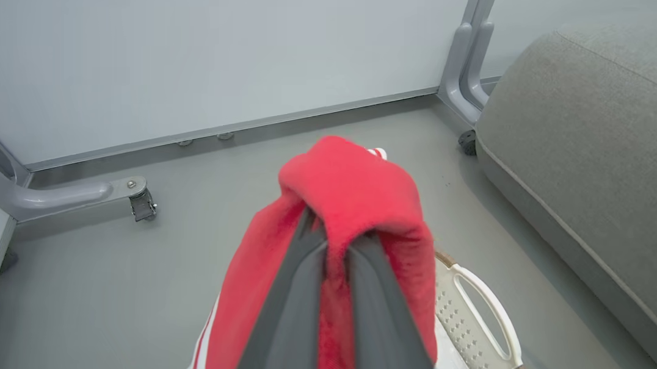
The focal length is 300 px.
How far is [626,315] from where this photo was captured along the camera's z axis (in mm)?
401

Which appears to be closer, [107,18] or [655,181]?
[655,181]

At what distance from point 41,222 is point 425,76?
890mm

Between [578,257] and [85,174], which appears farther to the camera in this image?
[85,174]

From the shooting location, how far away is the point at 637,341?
0.408 m

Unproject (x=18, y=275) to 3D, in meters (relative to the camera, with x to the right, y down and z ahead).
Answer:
(-0.536, 0.159, 0.486)

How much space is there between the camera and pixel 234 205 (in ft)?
1.959

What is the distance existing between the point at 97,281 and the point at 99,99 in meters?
0.316

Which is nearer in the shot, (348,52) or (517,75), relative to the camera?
(517,75)

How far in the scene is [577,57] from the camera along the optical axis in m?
0.394

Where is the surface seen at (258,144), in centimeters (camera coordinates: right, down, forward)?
(-16.7, -9.7, 71.6)

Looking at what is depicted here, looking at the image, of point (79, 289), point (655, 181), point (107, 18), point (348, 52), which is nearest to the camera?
point (655, 181)

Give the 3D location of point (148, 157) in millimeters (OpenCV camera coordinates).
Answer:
(-417, -63, 679)

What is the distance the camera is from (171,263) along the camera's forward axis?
0.513m

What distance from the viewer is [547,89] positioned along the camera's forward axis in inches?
16.64

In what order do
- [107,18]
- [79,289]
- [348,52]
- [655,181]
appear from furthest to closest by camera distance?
[348,52], [79,289], [107,18], [655,181]

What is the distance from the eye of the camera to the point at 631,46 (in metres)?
0.360

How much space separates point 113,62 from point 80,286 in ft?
1.240

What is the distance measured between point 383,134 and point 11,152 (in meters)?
0.767

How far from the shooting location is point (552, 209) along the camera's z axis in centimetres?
45.6

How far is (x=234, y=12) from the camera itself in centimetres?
48.6

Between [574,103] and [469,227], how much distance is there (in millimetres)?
274

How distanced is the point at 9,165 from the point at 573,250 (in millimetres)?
979
